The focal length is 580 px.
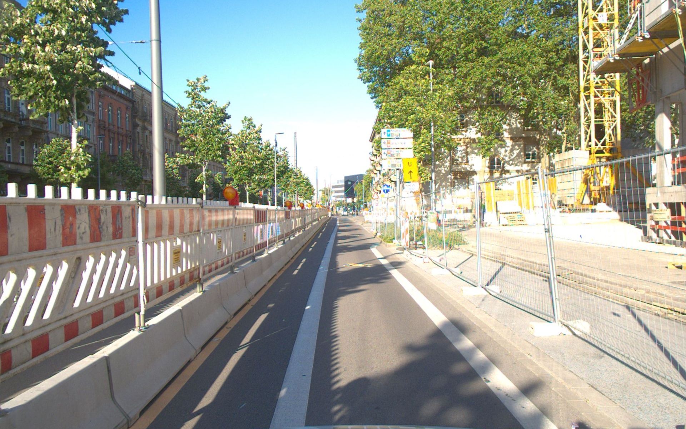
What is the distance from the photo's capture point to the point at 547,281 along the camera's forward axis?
483 inches

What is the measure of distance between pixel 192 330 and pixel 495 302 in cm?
557

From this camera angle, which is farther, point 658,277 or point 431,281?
point 431,281

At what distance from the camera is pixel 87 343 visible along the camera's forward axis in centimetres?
378

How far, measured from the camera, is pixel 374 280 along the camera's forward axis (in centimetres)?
1327

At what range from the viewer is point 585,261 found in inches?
585

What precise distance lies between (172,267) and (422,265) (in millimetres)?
12165

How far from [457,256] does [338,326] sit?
1231 centimetres

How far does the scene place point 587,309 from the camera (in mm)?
8816

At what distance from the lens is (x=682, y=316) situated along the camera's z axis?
25.3ft

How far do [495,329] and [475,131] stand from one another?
52.9 meters

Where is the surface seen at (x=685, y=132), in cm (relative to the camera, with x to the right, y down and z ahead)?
(1511, -334, 2585)

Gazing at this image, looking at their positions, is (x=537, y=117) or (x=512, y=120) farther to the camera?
(x=512, y=120)

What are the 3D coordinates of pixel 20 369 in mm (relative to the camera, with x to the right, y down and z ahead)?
(-1702, 779, 2987)

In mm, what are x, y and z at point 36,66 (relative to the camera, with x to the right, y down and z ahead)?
(-5523, -2428, 10196)

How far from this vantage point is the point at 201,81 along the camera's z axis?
813 inches

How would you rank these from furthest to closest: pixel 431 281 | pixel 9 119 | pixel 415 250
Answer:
pixel 9 119, pixel 415 250, pixel 431 281

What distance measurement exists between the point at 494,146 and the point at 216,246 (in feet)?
151

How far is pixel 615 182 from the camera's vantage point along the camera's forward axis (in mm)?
41641

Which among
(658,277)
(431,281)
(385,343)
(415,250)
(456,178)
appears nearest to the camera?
(385,343)

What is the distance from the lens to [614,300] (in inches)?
374

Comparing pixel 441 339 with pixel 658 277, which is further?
pixel 658 277

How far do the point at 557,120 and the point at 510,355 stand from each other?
5260cm
